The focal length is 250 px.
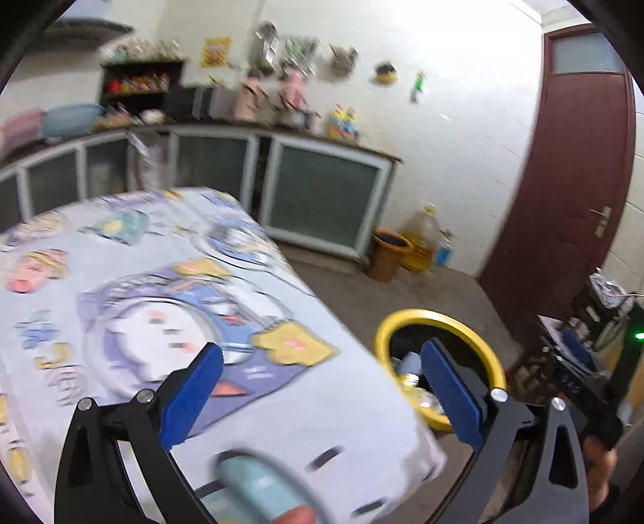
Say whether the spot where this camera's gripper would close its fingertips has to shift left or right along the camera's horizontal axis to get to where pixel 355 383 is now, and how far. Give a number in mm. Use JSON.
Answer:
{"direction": "right", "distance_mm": 36}

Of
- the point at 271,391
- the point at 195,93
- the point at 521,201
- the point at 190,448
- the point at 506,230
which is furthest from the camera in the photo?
the point at 506,230

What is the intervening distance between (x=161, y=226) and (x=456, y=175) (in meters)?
1.90

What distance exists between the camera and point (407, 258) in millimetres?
1742

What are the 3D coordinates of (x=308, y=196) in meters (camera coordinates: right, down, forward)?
(-0.073, -0.421, 1.283)

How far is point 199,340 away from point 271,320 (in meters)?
0.10

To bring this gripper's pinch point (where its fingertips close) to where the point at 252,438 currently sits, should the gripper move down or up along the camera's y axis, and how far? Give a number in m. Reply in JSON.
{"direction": "down", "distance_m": 0.102}

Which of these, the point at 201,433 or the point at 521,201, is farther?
the point at 521,201

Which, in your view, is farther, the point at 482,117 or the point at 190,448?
the point at 482,117

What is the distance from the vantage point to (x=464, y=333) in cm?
45.4

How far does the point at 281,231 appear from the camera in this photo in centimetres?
140.6

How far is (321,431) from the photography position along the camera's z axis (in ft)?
0.61

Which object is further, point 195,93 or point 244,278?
point 195,93

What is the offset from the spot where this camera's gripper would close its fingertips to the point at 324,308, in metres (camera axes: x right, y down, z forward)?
(0.004, 0.015, 0.235)

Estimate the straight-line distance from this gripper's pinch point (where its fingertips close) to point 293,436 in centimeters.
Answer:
11.6

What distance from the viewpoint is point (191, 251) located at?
386 mm

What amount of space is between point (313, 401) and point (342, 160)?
117.6cm

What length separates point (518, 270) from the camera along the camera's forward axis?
139.7 cm

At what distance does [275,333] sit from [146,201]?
53.5cm

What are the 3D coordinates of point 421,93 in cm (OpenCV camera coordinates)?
(71.0, -129.1, 130.9)

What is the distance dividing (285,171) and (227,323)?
1.12 m

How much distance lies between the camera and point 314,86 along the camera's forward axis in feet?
4.55

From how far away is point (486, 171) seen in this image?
1511 millimetres

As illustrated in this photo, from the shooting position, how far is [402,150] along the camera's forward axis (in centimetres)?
156.0

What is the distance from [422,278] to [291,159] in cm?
120.2

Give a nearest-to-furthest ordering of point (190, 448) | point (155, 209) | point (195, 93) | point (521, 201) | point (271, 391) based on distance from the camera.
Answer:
1. point (190, 448)
2. point (271, 391)
3. point (155, 209)
4. point (195, 93)
5. point (521, 201)

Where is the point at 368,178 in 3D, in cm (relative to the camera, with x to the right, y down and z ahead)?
(23.6, -49.2, 118.6)
